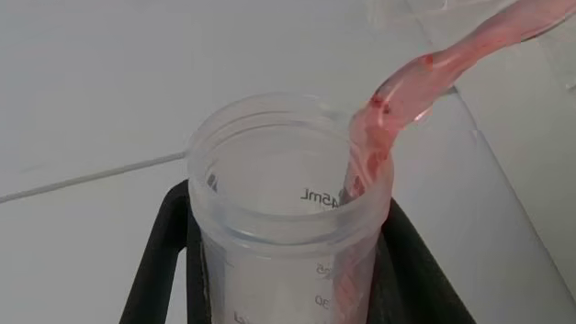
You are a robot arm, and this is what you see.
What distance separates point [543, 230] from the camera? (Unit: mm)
around 359 mm
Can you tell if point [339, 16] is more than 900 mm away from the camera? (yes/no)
no
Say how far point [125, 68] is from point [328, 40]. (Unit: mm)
around 149 mm
